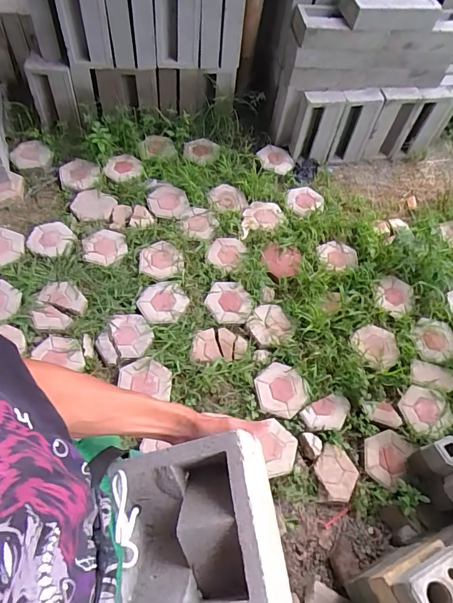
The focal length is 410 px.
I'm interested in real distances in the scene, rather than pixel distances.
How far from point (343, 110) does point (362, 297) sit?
94.4 centimetres

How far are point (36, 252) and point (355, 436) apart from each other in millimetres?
1456

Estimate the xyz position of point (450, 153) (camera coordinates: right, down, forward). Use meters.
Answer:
(1.307, -0.861, 2.383)

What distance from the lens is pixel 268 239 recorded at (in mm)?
1847

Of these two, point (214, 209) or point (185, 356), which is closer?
point (185, 356)

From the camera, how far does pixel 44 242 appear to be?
1.73m

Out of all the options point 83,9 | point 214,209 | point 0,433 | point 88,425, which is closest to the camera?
point 0,433

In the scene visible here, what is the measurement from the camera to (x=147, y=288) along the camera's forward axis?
65.99 inches

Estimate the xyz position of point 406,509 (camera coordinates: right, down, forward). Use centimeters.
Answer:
(58.3, 67.5, 132.7)

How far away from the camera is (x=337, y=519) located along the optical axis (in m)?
1.36

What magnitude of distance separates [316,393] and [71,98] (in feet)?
5.27

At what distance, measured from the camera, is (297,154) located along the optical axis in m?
2.20

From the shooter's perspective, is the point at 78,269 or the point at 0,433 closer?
the point at 0,433

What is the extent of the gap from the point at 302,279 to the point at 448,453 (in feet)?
2.73

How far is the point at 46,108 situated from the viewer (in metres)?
1.84

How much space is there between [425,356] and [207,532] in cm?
141.2

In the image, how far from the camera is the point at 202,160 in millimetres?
1991

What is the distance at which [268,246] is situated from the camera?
182.9 cm

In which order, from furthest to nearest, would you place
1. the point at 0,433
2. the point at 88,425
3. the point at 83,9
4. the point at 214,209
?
the point at 214,209
the point at 83,9
the point at 88,425
the point at 0,433

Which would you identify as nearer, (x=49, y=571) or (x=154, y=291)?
(x=49, y=571)

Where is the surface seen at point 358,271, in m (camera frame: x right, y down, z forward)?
(0.566, -0.128, 1.753)

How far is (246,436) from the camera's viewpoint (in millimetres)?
537

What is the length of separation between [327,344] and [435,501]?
61.8 centimetres
